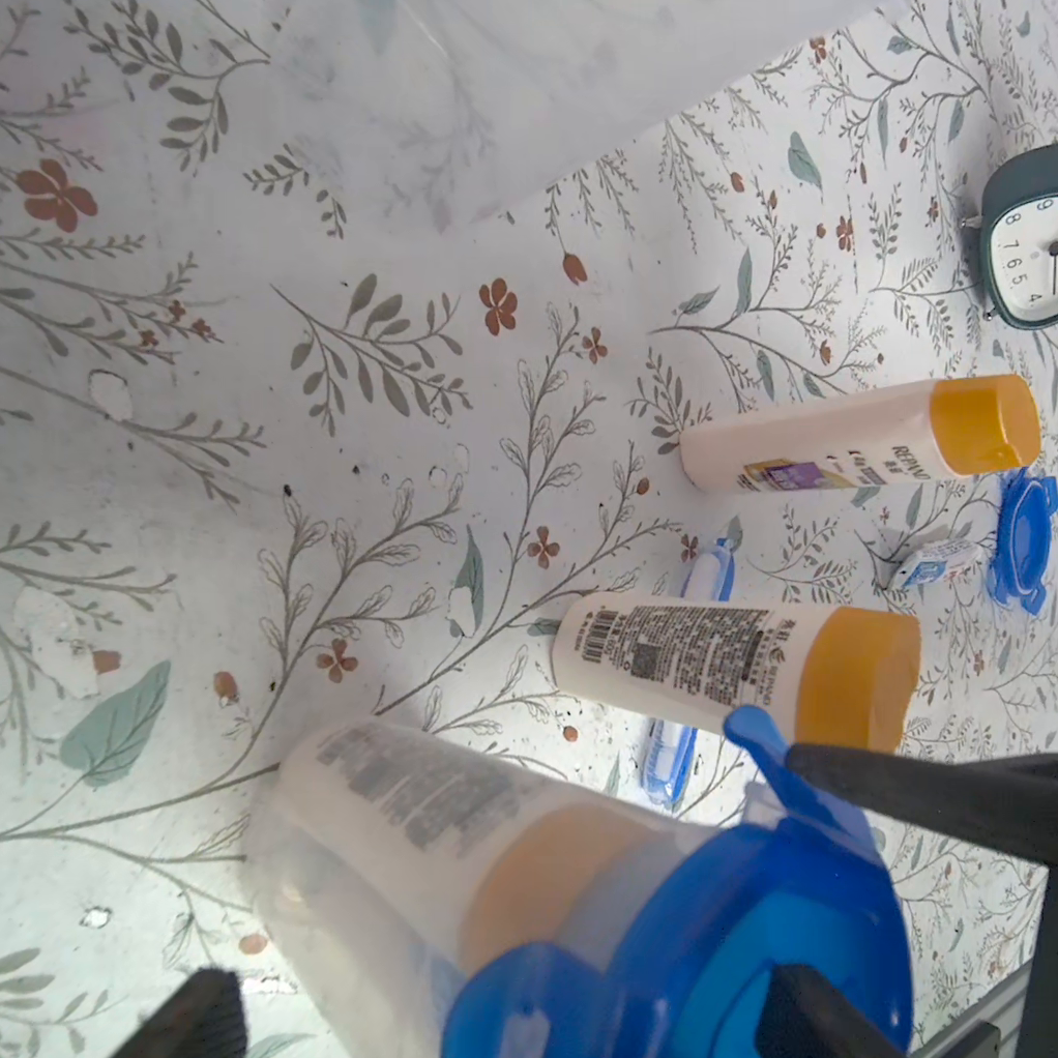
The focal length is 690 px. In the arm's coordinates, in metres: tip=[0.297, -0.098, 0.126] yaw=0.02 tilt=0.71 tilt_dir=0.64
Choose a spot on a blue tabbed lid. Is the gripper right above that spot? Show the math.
Blue tabbed lid: pixel (660, 1026)
Spot straight below the gripper: (519, 1003)
Error right in the image ≈ 0.009 m
Error up in the image ≈ 0.003 m
Image right, in the arm's axes = (cos(yaw), sin(yaw)) = (cos(0.02), sin(0.02)) = (1.000, 0.020)
Image up, in the arm's axes = (-sin(yaw), cos(yaw)) = (-0.020, 1.000)
Move = error right × image right + error up × image up = 0.009 × (1.000, 0.020) + 0.003 × (-0.020, 1.000) = (0.009, 0.003) m
New position = tip + move = (0.297, -0.098) + (0.009, 0.003) = (0.306, -0.095) m
Length of the move = √(0.009² + 0.003²) = 0.009 m
Lined up (within 0.02 m)? 0.009 < 0.02, so yes
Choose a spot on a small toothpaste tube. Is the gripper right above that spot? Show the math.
Small toothpaste tube: pixel (934, 561)
Spot straight below the gripper: (519, 1003)
Error right in the image ≈ 0.383 m
Error up in the image ≈ 0.052 m
Image right, in the arm's axes = (cos(yaw), sin(yaw)) = (cos(0.02), sin(0.02)) = (1.000, 0.020)
Image up, in the arm's axes = (-sin(yaw), cos(yaw)) = (-0.020, 1.000)
Move = error right × image right + error up × image up = 0.383 × (1.000, 0.020) + 0.052 × (-0.020, 1.000) = (0.382, 0.060) m
New position = tip + move = (0.297, -0.098) + (0.382, 0.060) = (0.679, -0.038) m
Length of the move = √(0.382² + 0.060²) = 0.387 m
Lined up (within 0.02 m)? 0.387 ≥ 0.02, so no
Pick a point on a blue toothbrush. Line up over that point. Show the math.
Blue toothbrush: pixel (665, 758)
Spot straight below the gripper: (519, 1003)
Error right in the image ≈ 0.159 m
Error up in the image ≈ -0.021 m (measured parallel to the ground, though from here the point appears above the landing spot)
Image right, in the arm's axes = (cos(yaw), sin(yaw)) = (cos(0.02), sin(0.02)) = (1.000, 0.020)
Image up, in the arm's axes = (-sin(yaw), cos(yaw)) = (-0.020, 1.000)
Move = error right × image right + error up × image up = 0.159 × (1.000, 0.020) + (-0.021) × (-0.020, 1.000) = (0.159, -0.018) m
New position = tip + move = (0.297, -0.098) + (0.159, -0.018) = (0.456, -0.116) m
Length of the move = √(0.159² + (-0.018)²) = 0.160 m
Lined up before moving (within 0.02 m)? 0.160 ≥ 0.02, so no
